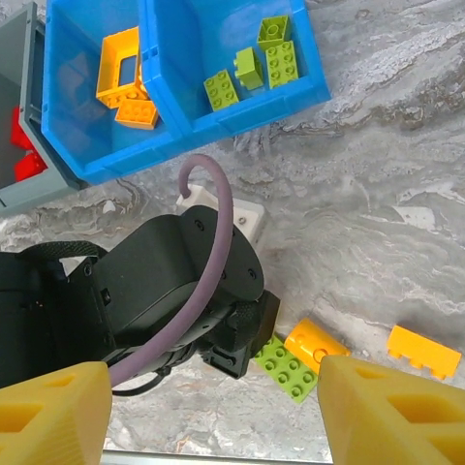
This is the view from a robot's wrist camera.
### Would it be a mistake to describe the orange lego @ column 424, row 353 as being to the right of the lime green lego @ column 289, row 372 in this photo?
no

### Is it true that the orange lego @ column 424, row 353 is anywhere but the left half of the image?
yes

